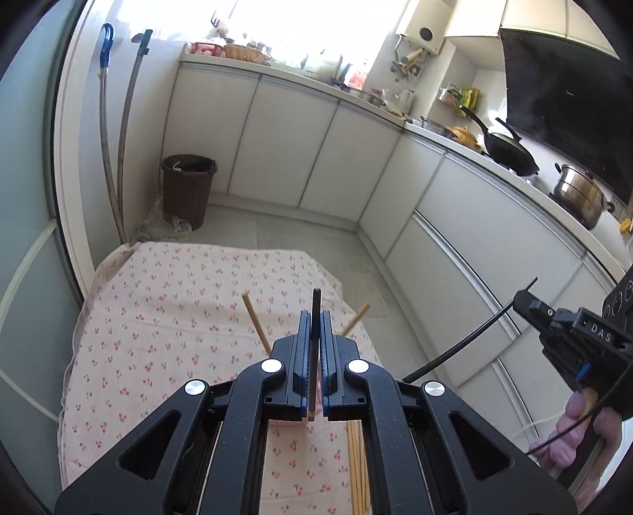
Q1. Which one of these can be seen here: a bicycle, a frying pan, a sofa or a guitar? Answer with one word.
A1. Pan

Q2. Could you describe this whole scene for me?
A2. This is a kitchen with white cabinets and a long counter holding pots, pans and other cookware, with a bright window at the back. A pale cloth with a small red floral print is draped in the foreground, with wooden sticks near it. Black gripper arms reach in from the bottom, and a dark bin stands on the tiled floor.

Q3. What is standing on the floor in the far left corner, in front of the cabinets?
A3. It is a dark brown waste bin.

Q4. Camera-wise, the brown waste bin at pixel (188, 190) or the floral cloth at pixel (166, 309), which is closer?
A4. The floral cloth is nearer.

